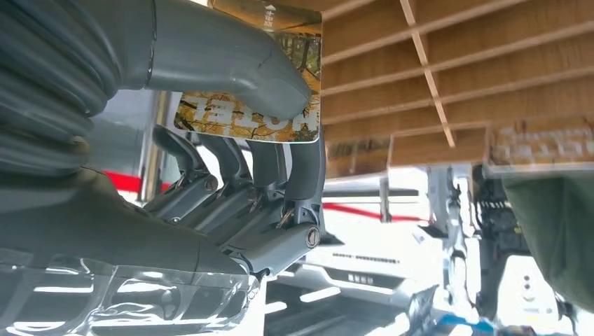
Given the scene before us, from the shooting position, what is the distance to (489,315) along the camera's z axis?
144.6cm

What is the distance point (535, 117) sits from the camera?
163 millimetres

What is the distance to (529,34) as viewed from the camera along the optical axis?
13.2cm

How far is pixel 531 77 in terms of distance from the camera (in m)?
0.147

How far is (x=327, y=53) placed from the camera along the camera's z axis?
170 mm

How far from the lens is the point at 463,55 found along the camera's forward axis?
5.80 inches
